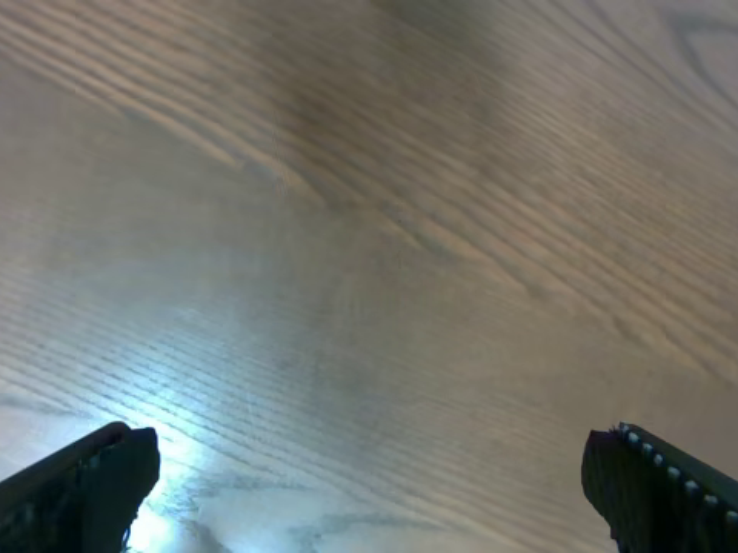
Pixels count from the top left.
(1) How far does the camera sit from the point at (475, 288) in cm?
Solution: Depth: 36.3 centimetres.
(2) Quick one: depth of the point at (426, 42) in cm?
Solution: 35.1 centimetres from the camera.
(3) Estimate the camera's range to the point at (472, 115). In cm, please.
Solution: Estimated at 35.9 centimetres.
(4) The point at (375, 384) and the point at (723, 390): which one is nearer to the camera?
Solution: Pretty sure it's the point at (375, 384).
